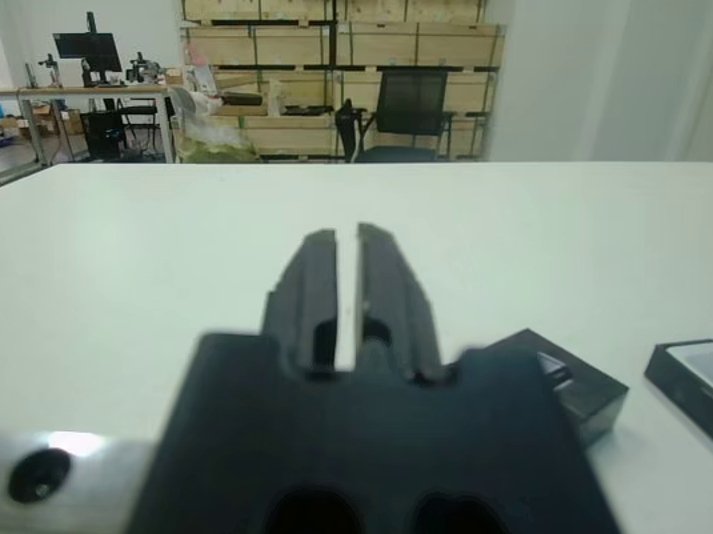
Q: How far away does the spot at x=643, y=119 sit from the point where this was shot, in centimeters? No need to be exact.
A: 255 centimeters
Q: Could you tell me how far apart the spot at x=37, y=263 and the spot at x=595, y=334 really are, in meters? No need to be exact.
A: 0.45 meters
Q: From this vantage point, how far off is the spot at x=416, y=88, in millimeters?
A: 2377 millimeters
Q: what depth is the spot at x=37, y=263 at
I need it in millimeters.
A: 338 millimeters
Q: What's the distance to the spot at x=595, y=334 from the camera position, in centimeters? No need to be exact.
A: 26 centimeters
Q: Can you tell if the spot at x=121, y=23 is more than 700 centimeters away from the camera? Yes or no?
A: No
